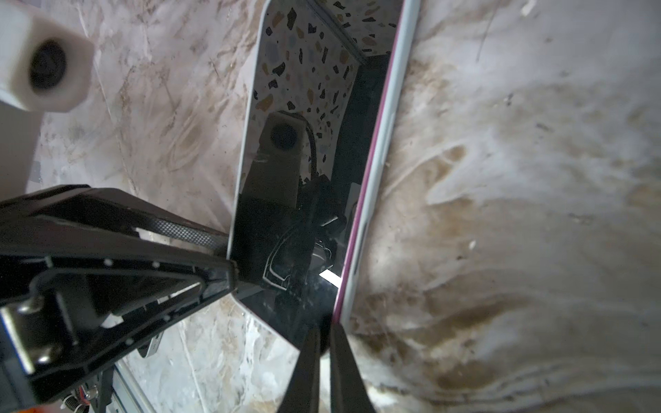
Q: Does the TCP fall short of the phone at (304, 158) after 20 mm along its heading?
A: yes
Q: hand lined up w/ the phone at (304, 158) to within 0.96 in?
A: no
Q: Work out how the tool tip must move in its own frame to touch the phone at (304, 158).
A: left by 9 mm, then up by 58 mm, then forward by 41 mm
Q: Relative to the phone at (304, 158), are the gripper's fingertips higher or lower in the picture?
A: lower
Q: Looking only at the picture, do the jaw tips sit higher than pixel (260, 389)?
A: yes
